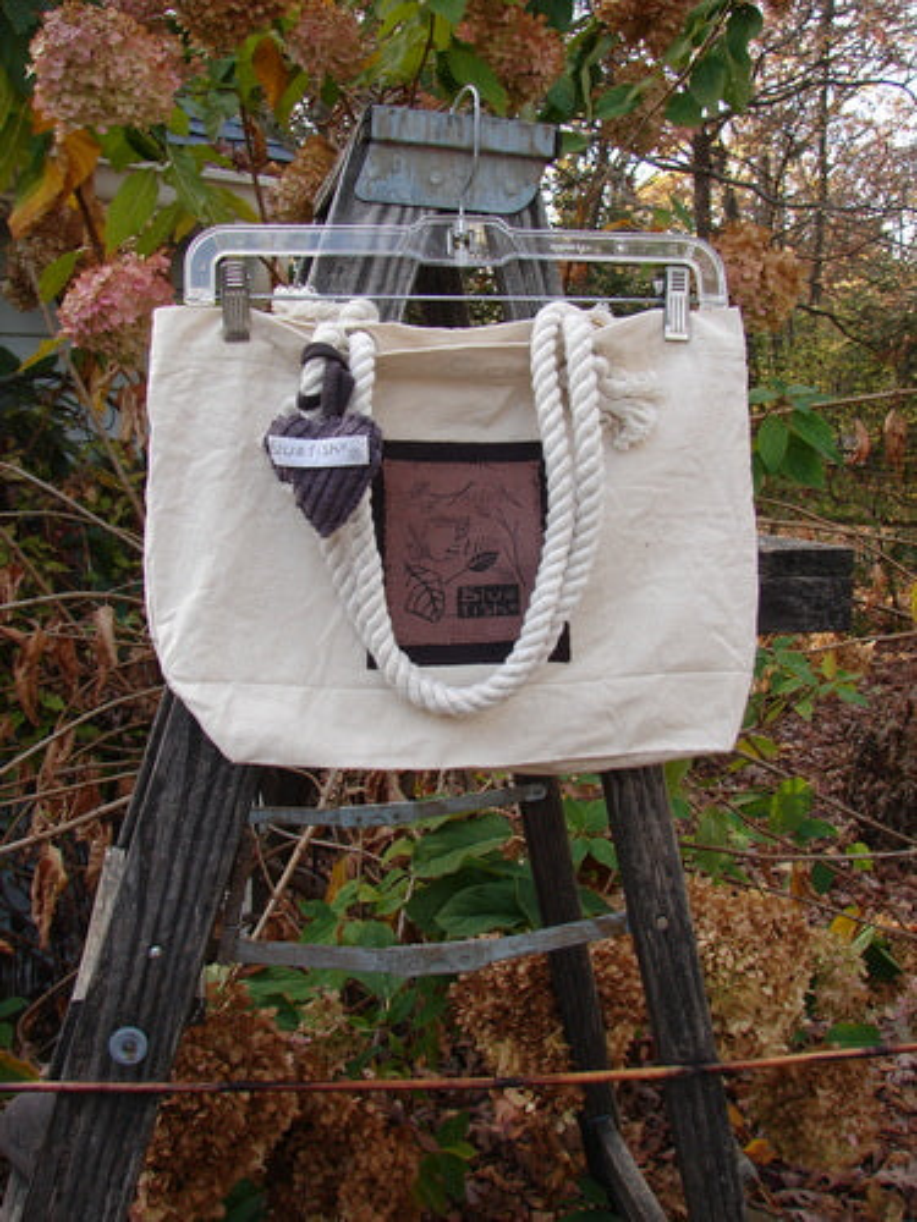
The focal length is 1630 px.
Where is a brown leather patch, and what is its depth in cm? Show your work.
Location: (460, 546)
Edge pixels: (458, 663), (460, 446)
Size in pixels = sqrt((460 - 458)^2 + (663 - 446)^2) = 217 px
Physical size ≈ 14.5 cm
Distance from the camera = focal length * physical size / size in pixels = 1630 * 14.5 / 217 = 108.9 cm
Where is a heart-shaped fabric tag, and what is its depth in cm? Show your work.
Location: (326, 448)
Edge pixels: (324, 345), (326, 536)
Size in pixels = sqrt((326 - 324)^2 + (536 - 345)^2) = 191 px
Physical size ≈ 11.7 cm
Distance from the camera = focal length * physical size / size in pixels = 1630 * 11.7 / 191 = 99.8 cm
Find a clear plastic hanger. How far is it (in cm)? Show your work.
Location: (448, 252)
Edge pixels: (189, 252), (722, 267)
Size in pixels = sqrt((722 - 189)^2 + (267 - 252)^2) = 533 px
Physical size ≈ 37.2 cm
Distance from the camera = focal length * physical size / size in pixels = 1630 * 37.2 / 533 = 113.8 cm
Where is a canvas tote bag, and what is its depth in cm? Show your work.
Location: (456, 541)
Edge pixels: (147, 521), (754, 556)
Size in pixels = sqrt((754 - 147)^2 + (556 - 521)^2) = 608 px
Physical size ≈ 40.2 cm
Distance from the camera = focal length * physical size / size in pixels = 1630 * 40.2 / 608 = 107.8 cm
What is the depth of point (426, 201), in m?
1.163
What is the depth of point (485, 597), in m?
1.083
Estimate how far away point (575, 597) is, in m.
1.053
